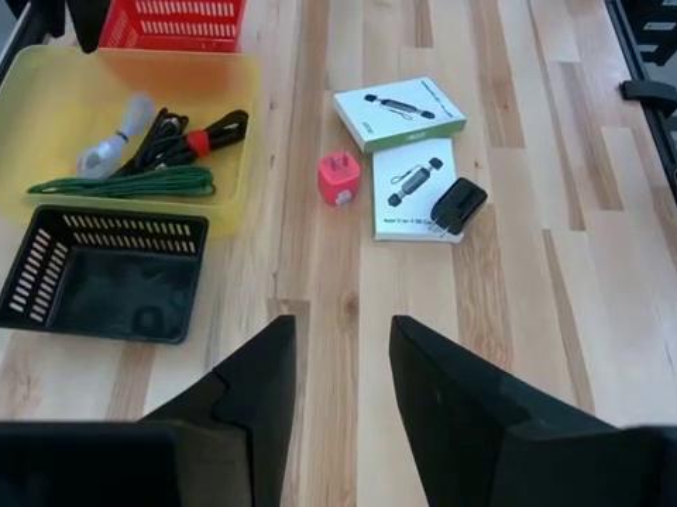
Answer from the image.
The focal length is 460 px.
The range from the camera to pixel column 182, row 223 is fifteen inches.
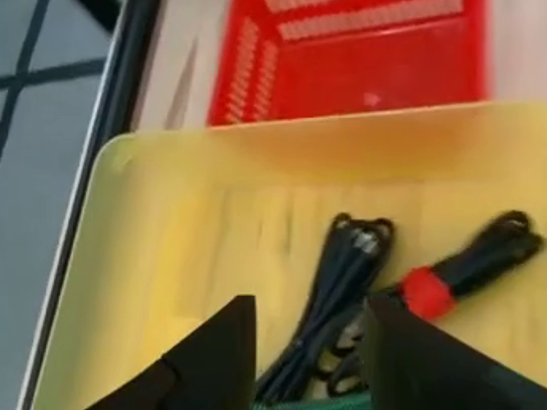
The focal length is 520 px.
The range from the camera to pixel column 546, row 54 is twelve inches.
